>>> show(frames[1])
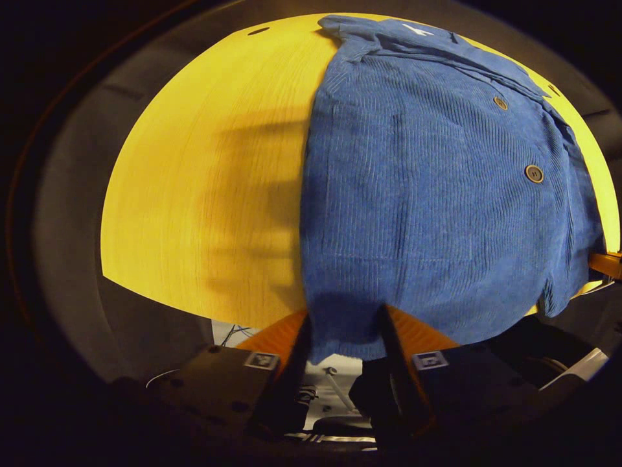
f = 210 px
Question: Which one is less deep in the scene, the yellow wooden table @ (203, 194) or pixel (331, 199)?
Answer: pixel (331, 199)

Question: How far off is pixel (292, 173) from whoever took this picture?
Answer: 13.9 centimetres

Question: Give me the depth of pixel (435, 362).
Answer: 5.6 centimetres

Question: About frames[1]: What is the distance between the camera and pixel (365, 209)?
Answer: 12.1 centimetres

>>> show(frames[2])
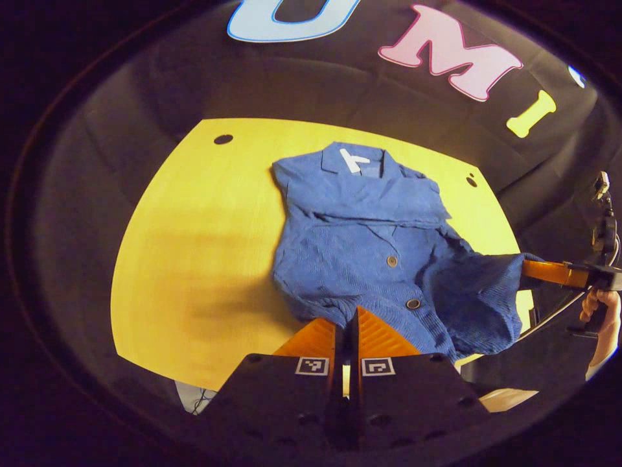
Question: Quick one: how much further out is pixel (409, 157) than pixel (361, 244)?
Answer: 18.3 centimetres

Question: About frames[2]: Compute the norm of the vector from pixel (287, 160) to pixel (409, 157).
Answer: 36.8 centimetres

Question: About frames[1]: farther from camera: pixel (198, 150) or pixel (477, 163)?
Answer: pixel (198, 150)

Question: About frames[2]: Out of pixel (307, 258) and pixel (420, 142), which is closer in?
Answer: pixel (307, 258)

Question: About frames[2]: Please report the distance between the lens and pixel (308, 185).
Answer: 39.0 centimetres

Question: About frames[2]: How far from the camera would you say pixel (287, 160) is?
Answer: 41.4 centimetres

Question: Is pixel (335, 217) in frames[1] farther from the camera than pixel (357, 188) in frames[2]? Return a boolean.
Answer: false

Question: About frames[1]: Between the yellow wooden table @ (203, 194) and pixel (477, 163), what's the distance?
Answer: 22.2 centimetres

